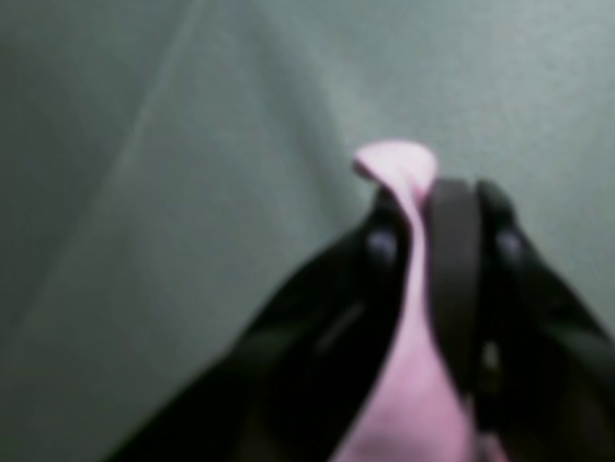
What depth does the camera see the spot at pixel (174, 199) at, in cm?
Around 23.9 centimetres.
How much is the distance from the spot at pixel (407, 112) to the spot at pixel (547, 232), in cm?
Around 7.6 centimetres.
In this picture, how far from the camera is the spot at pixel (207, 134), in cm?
Around 24.7 centimetres.
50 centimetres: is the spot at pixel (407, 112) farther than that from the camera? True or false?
False.
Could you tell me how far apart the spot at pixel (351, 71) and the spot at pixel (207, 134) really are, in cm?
Around 6.4 centimetres.
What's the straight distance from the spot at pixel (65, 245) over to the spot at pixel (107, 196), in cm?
Around 2.3 centimetres.
